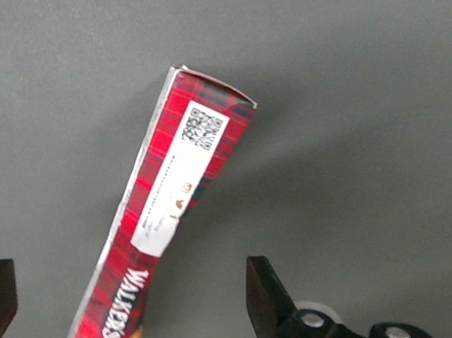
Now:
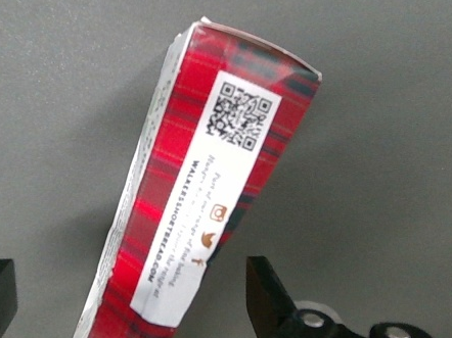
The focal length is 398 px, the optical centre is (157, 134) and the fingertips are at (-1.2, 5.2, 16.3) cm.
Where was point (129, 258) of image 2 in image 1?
[131, 213]
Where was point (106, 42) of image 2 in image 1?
[123, 62]
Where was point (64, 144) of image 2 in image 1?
[89, 137]
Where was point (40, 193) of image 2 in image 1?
[68, 174]
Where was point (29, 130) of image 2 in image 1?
[62, 126]
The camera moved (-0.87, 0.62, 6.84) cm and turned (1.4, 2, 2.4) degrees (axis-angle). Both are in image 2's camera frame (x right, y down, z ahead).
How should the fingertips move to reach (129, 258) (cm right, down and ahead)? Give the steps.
Match in image 1: (131, 213)
Lens distortion: small
With the camera's turn undone = (131, 213) rotated by (-1.4, -2, -2.4) degrees = (120, 225)
Parallax in y = 225 - 258 = -33 px
Pixels from centre = 225 - 134 = 91 px
Depth = (focal length * move down - pixels from centre * move ahead) / parallax = (398 * 0.62 - 91 * 6.84) / (-33) = (246.76 - 622.44) / (-33) = -375.68 / (-33) = 11.4 cm
Right of the camera = (x - centre x) * depth / focal length = (129 - 157) * 11.4 / 398 = -0.8 cm
Down from the camera = (y - centre y) * depth / focal length = (258 - 134) * 11.4 / 398 = 3.6 cm
Offset = (right, down, depth) - fingertips = (-0.8, 3.6, 11.4) - (-1.2, 5.2, 16.3) = (0.4, -1.6, -4.9) cm
Between the fingers? no
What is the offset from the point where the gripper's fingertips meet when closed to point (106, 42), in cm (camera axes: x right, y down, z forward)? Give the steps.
Match in image 1: (123, 62)
Lens distortion: small
With the camera's turn undone = (123, 62) rotated by (-1.4, -2, -2.4) degrees = (106, 74)
Parallax in y = 74 - 42 = 32 px
Pixels from centre = 74 - 134 = -60 px
Depth = (focal length * move down - pixels from centre * move ahead) / parallax = (398 * 0.62 - (-60) * 6.84) / 32 = (246.76 - (-410.4)) / 32 = 657.16 / 32 = 20.5 cm
Right of the camera = (x - centre x) * depth / focal length = (106 - 157) * 20.5 / 398 = -2.6 cm
Down from the camera = (y - centre y) * depth / focal length = (42 - 134) * 20.5 / 398 = -4.7 cm
Offset = (right, down, depth) - fingertips = (-2.6, -4.7, 20.5) - (-1.2, 5.2, 16.3) = (-1.4, -9.9, 4.2) cm
Between the fingers? no
